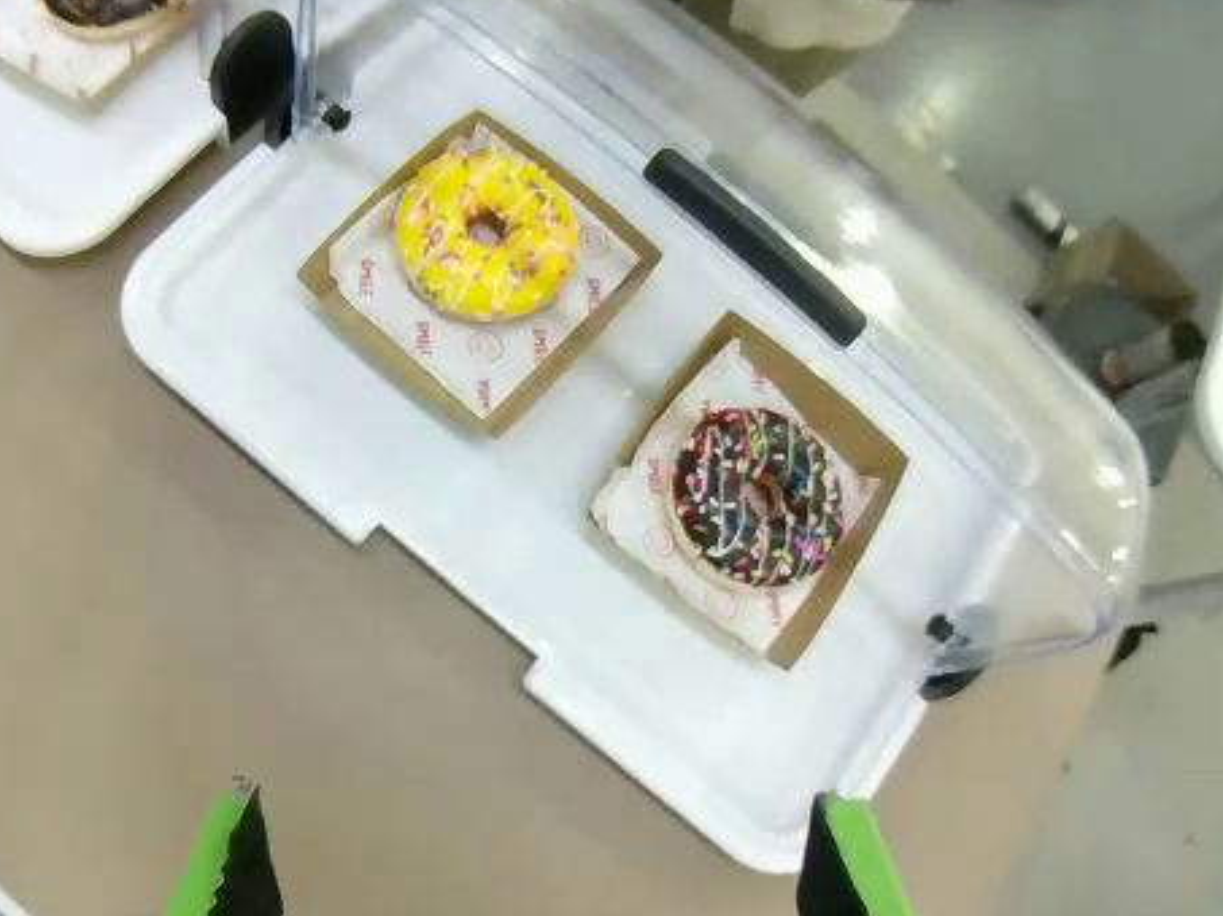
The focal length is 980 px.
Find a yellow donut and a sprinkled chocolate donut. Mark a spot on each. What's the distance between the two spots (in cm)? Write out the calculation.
Yellow donut: pixel (487, 233), depth ≈ 48.8 cm
Sprinkled chocolate donut: pixel (751, 487), depth ≈ 47.5 cm
Difference in the image plane ≈ 18.7 cm
Depth difference = 48.8 − 47.5 = 1.3 cm
Straight-line distance = √(difference in the image plane² + depth difference²) = √(18.7² + 1.3²) = 18.7 cm
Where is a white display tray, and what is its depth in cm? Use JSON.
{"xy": [735, 739], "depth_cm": 48.3}
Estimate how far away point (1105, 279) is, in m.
1.215
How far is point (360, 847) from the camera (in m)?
0.450
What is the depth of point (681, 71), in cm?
33.5
